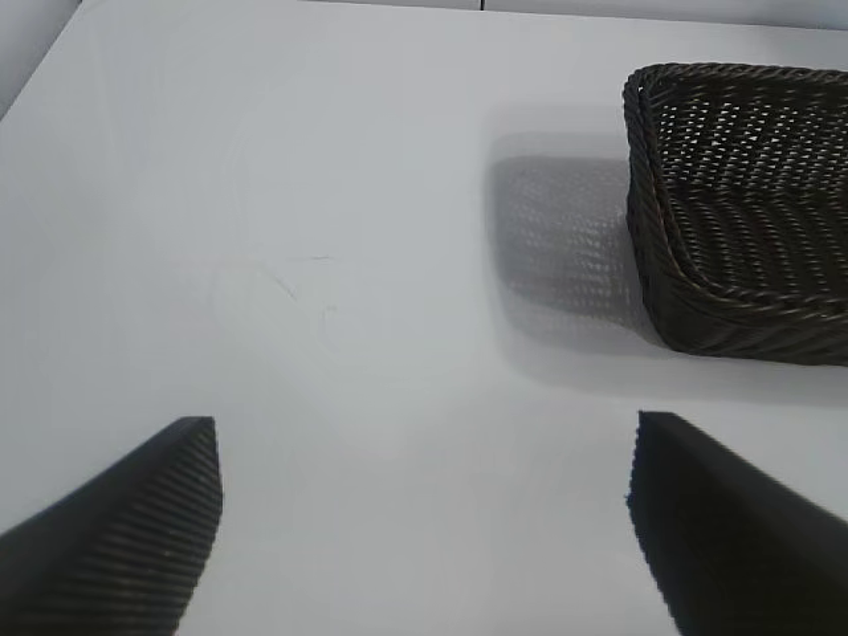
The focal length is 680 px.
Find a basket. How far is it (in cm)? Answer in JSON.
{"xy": [737, 199], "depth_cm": 51.2}
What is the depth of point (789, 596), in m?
0.086
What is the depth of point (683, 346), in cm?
41.9
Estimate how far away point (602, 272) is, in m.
0.469
